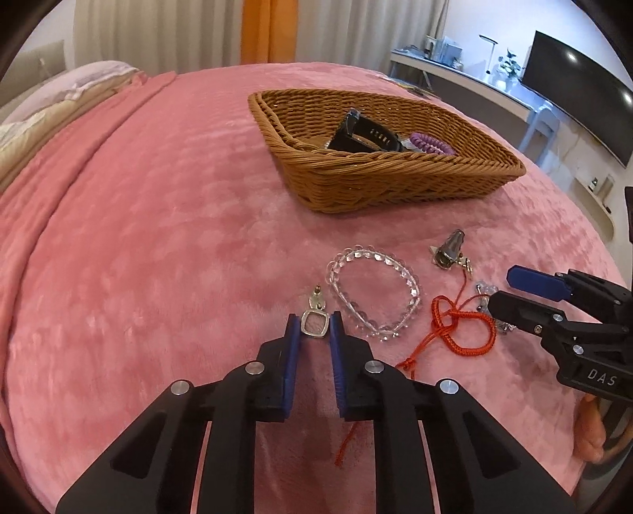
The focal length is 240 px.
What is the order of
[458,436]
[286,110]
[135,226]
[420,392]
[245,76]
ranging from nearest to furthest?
[458,436]
[420,392]
[135,226]
[286,110]
[245,76]

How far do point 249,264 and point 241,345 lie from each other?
0.170ft

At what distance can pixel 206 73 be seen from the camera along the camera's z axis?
74.6cm

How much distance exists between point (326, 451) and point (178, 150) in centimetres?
31.8

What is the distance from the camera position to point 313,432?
0.294ft

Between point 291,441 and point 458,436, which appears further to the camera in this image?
point 291,441

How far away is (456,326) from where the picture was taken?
0.128 metres

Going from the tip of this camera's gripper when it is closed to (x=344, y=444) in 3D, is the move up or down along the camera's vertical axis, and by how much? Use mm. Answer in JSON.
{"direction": "down", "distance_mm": 47}

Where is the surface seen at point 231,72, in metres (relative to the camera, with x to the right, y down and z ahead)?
(-0.346, -0.770, 0.719)

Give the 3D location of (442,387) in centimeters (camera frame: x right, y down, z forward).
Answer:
(4.0, 4.0, 6.3)

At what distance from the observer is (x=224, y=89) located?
46.8cm

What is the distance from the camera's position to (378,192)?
167 millimetres

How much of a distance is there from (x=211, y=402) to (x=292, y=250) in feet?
0.354

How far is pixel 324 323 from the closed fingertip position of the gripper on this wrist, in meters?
0.008

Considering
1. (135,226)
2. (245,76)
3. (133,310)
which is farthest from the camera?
(245,76)

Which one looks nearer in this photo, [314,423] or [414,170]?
[314,423]

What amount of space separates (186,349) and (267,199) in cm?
12.7

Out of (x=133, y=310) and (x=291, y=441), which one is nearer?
(x=291, y=441)

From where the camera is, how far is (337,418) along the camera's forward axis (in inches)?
3.73

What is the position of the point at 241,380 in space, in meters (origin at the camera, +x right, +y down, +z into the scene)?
(-0.025, 0.039, 0.072)

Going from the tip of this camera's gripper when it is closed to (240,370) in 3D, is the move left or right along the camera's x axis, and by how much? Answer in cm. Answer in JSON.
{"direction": "left", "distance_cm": 2.7}

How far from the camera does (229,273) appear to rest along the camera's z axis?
0.140 metres

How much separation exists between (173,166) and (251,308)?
0.637 ft

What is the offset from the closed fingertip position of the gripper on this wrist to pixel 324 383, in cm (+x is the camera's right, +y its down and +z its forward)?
(0.4, 2.3, -2.5)

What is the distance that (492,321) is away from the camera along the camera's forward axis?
130 millimetres

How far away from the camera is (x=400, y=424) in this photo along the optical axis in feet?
0.171

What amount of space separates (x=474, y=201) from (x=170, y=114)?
519mm
